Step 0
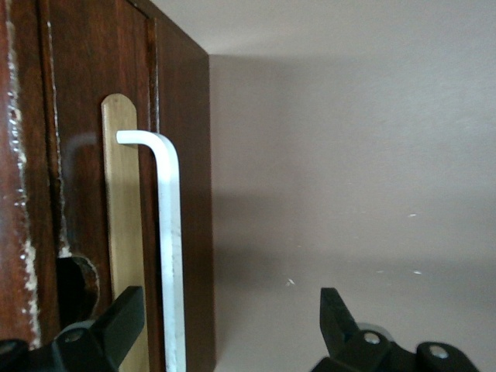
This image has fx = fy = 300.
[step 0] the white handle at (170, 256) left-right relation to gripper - left
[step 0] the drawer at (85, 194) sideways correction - left by 2.7 inches
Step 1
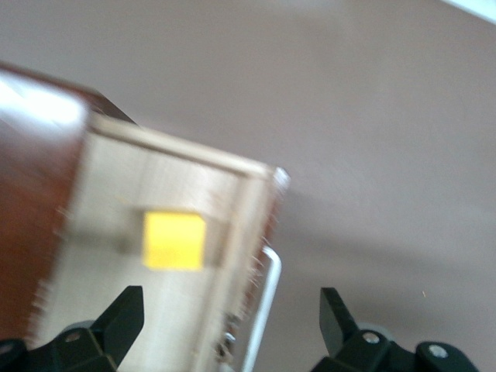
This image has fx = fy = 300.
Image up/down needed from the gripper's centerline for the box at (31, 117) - up
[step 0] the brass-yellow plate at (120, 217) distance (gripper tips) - 3.0 inches
